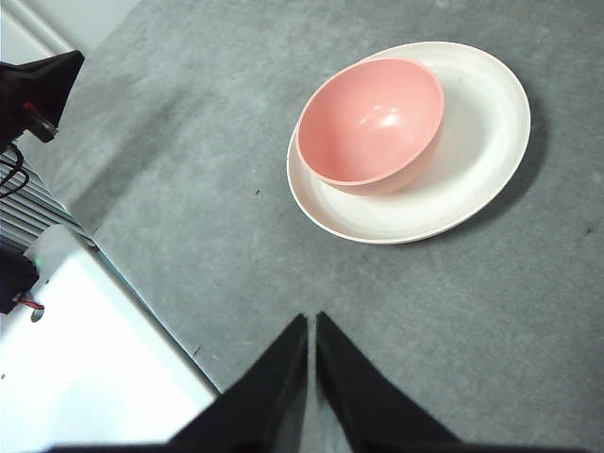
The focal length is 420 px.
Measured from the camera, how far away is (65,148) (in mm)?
609

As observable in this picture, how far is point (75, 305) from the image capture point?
17.84 inches

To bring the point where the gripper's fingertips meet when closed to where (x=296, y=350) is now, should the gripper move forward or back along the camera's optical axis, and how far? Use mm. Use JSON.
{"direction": "back", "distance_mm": 26}

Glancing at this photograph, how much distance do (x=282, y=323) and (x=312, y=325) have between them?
27 mm

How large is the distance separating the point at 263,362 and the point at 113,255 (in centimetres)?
42.7

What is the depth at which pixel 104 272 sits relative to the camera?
0.460m

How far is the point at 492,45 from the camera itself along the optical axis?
0.392 meters

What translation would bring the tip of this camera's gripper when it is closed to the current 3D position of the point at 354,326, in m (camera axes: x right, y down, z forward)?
(0.033, 0.047, 0.199)

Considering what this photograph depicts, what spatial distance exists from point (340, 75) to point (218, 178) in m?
0.172

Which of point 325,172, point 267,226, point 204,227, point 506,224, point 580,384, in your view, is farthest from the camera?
point 204,227

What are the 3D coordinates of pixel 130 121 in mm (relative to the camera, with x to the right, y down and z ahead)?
(-240, -139, 573)

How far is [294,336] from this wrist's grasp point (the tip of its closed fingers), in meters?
0.019

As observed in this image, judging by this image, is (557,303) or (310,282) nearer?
(557,303)

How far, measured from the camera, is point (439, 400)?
0.907 feet

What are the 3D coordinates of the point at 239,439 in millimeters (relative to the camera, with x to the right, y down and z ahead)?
(-11, 34, 67)

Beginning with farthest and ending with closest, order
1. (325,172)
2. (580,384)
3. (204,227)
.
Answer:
1. (204,227)
2. (325,172)
3. (580,384)

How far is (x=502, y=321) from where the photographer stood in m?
0.281

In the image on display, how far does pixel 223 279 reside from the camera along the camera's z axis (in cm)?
39.2

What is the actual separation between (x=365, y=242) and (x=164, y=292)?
209mm

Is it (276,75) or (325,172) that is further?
(276,75)

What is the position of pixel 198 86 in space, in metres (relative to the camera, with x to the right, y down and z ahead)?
(-0.142, -0.178, 0.546)

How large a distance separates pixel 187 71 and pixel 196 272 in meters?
0.305

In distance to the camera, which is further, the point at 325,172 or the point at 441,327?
the point at 325,172

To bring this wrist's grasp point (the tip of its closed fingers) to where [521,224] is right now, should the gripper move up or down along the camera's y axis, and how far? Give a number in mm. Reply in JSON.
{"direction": "up", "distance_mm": 30}

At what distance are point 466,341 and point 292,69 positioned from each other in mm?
349

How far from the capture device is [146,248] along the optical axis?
450 millimetres

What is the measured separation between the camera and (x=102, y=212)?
1.668 ft
